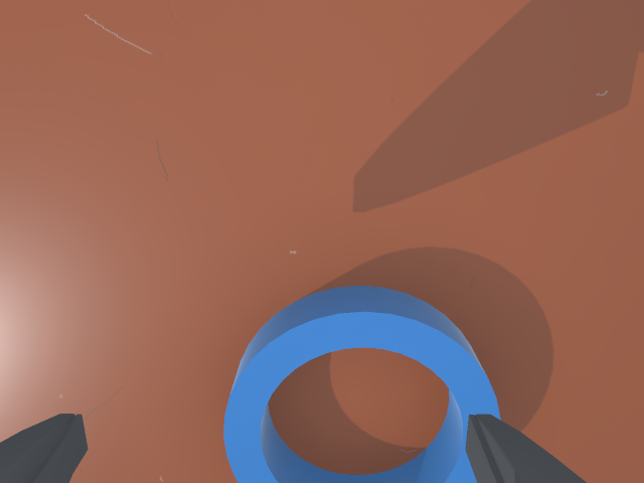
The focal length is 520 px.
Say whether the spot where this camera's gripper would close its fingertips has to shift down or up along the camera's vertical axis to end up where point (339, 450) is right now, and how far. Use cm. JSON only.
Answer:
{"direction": "down", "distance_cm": 4.0}

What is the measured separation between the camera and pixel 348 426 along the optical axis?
22.4cm

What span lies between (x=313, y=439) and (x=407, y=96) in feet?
0.480

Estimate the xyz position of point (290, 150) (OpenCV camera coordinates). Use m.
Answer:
(-0.011, -0.033, 0.189)

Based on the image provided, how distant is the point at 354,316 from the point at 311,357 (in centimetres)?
2.2

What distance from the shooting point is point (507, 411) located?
0.221 metres

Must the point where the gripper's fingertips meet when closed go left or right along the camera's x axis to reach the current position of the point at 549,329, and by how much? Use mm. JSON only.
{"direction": "right", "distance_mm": 103}

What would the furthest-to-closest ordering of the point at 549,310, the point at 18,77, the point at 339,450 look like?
the point at 339,450 > the point at 549,310 > the point at 18,77

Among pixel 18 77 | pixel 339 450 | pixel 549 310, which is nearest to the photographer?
pixel 18 77

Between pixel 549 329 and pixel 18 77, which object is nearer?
pixel 18 77

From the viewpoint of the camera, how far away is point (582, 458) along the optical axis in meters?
0.227

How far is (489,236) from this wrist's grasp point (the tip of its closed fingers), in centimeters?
10.9

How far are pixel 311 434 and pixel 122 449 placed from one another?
3.27 inches

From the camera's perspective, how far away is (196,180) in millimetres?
193

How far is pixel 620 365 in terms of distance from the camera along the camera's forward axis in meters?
0.213

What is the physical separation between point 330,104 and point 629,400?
17.3 centimetres

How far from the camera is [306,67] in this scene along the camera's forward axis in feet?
0.594

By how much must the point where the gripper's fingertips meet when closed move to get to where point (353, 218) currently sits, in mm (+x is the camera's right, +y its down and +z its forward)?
(24, -59, 56)

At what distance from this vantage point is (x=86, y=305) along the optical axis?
0.209 meters

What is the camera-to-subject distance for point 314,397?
220mm

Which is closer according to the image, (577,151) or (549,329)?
(577,151)

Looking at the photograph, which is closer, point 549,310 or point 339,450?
point 549,310

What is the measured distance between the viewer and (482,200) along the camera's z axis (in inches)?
7.64

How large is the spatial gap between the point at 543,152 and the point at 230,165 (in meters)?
0.113

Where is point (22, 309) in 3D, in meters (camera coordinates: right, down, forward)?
(-0.119, 0.027, 0.209)

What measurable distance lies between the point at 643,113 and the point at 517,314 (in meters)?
0.085

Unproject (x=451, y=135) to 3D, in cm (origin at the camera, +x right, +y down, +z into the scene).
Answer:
(4.6, -3.8, 18.7)
